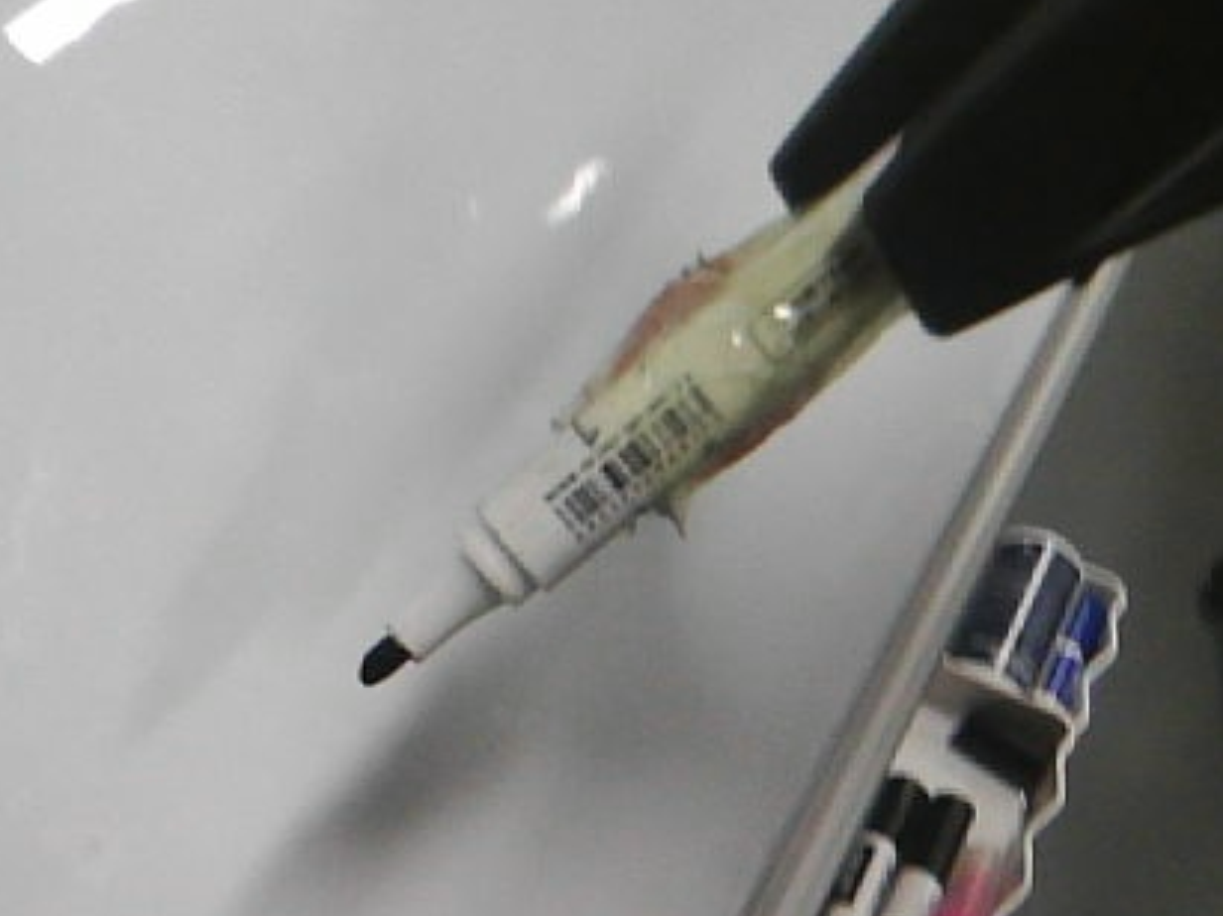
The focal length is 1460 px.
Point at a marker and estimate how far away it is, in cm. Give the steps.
Position in the image: (644, 465)
Edges: (370, 685), (864, 229)
Apparent size = √((864 - 370)² + (685 - 229)²) = 672 px
True size ≈ 8.6 cm
Depth = focal length · true size / apparent size = 1460 · 8.6 / 672 = 18.7 cm
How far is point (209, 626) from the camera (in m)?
0.22
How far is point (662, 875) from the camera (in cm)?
30.1
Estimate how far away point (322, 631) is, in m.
0.24
